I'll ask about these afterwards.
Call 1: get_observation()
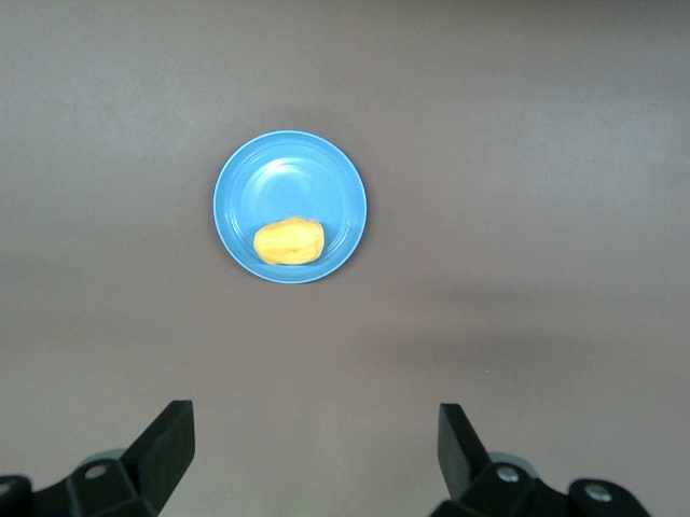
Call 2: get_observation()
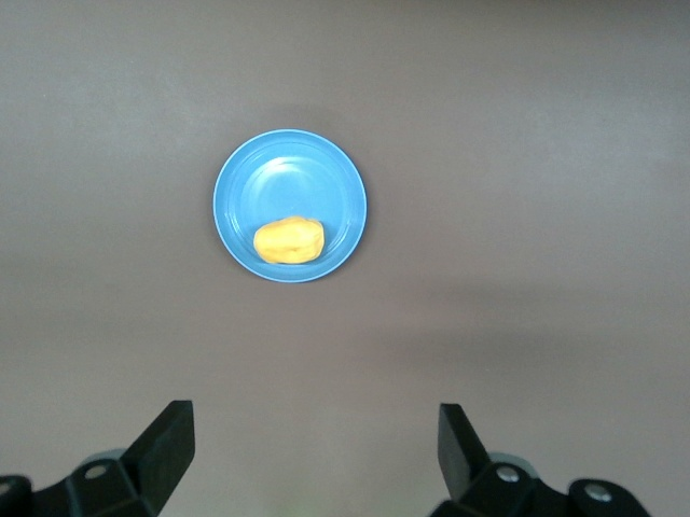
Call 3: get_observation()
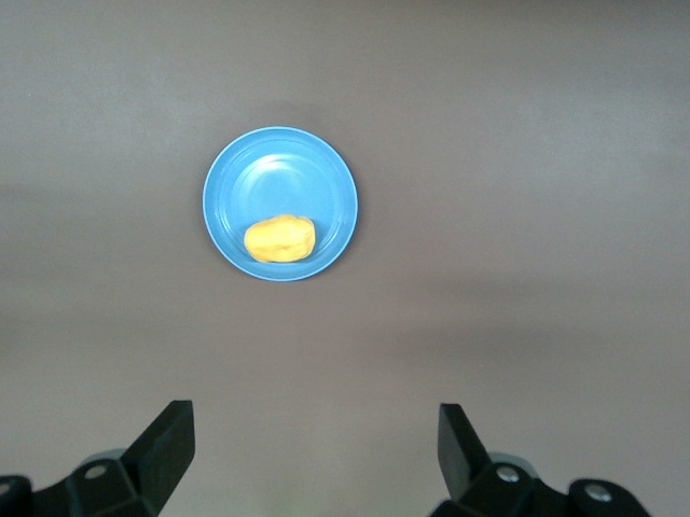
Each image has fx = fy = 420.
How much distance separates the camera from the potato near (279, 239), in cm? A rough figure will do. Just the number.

52

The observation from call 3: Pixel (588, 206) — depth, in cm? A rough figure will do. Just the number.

58

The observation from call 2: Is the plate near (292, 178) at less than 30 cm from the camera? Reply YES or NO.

NO

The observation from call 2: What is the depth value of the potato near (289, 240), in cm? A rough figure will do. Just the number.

52

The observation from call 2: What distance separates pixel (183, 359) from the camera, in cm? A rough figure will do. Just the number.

60

